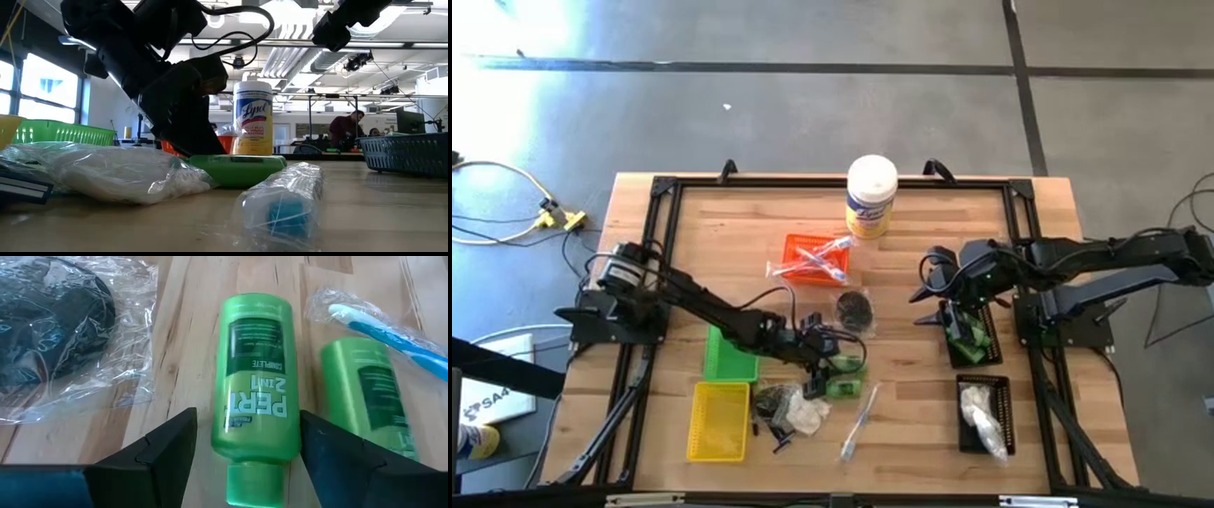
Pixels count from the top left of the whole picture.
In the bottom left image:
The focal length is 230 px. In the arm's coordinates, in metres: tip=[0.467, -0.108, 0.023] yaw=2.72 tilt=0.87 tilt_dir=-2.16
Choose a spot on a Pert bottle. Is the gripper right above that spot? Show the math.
Pert bottle: at (255, 389)
Going straight down, the gripper lands at: (246, 423)
Gap right in the picture ~ -0.001 m
Gap up in the picture ~ 0.007 m
Picture right, in the arm's axes = (cos(yaw), sin(yaw)) = (cos(2.72), sin(2.72)) = (-0.912, 0.409)
Picture up, in the arm's axes = (-sin(yaw), cos(yaw)) = (-0.409, -0.912)
Move = gap right * picture right + gap up * picture up = -0.001 * (-0.912, 0.409) + 0.007 * (-0.409, -0.912) = (-0.002, -0.007) m
New position = tip + move = (0.467, -0.108) + (-0.002, -0.007) = (0.465, -0.115) m
Length of the move = sqrt((-0.002)**2 + (-0.007)**2) = 0.007 m
Lined up (within 0.02 m)? 0.007 < 0.02, so yes
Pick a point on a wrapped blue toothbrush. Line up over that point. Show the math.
Wrapped blue toothbrush: at (379, 326)
Going straight down, the gripper lands at: (246, 423)
Gap right in the picture ~ 0.086 m
Gap up in the picture ~ 0.063 m
Picture right, in the arm's axes = (cos(yaw), sin(yaw)) = (cos(2.72), sin(2.72)) = (-0.912, 0.409)
Picture up, in the arm's axes = (-sin(yaw), cos(yaw)) = (-0.409, -0.912)
Move = gap right * picture right + gap up * picture up = 0.086 * (-0.912, 0.409) + 0.063 * (-0.409, -0.912) = (-0.104, -0.022) m
New position = tip + move = (0.467, -0.108) + (-0.104, -0.022) = (0.363, -0.130) m
Length of the move = sqrt((-0.104)**2 + (-0.022)**2) = 0.106 m
Lined up before moving (within 0.02 m)? 0.106 >= 0.02, so no
